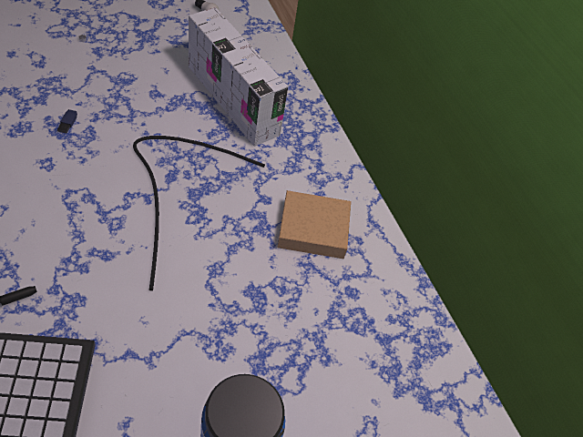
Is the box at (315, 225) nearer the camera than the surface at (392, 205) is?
yes

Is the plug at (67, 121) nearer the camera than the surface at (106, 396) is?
no

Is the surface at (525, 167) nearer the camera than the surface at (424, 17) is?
yes

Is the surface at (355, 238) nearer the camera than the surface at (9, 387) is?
no

